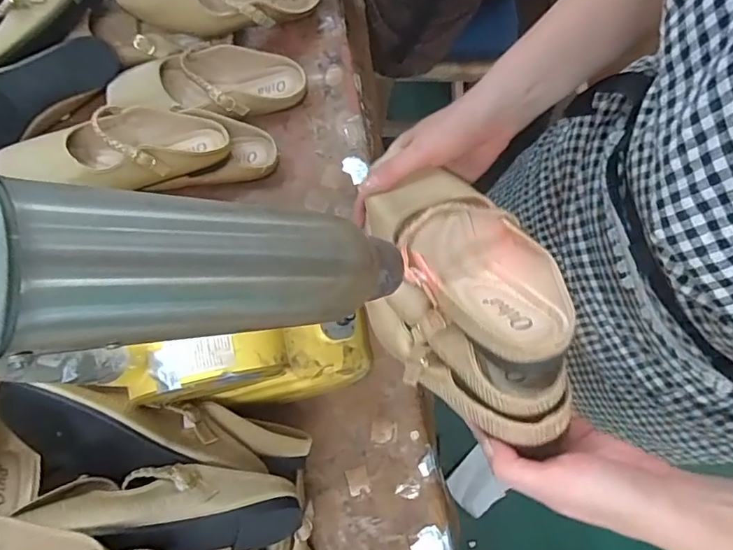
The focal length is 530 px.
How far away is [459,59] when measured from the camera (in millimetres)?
865

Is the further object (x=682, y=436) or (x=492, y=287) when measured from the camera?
(x=682, y=436)

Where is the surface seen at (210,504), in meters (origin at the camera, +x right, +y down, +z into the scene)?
(-0.118, 0.174, 0.403)

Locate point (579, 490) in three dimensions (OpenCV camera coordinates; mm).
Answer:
(121, 122, 300)

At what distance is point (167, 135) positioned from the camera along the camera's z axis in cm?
59.8

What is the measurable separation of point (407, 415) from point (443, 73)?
0.585 m

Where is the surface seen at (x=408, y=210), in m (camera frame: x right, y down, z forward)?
(0.033, -0.050, 0.409)

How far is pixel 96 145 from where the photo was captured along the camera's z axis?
0.575 metres

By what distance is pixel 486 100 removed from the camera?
414mm

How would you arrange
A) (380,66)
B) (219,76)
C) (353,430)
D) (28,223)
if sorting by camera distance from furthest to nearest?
(380,66) → (219,76) → (353,430) → (28,223)

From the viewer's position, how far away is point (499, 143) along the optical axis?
0.431 m

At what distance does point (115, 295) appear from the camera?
174 mm

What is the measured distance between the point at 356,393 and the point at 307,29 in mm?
451

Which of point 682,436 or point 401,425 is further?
point 401,425

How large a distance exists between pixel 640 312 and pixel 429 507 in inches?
11.61

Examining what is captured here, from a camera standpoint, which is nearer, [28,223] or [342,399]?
[28,223]

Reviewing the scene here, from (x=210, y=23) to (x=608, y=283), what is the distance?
19.79 inches

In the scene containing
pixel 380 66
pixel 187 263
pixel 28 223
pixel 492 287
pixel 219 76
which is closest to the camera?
pixel 28 223

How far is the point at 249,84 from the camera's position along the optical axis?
63.9 centimetres

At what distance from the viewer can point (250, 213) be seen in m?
0.230

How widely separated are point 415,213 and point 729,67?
0.222m

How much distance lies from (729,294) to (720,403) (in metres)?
0.195

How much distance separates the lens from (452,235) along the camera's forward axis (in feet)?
1.361
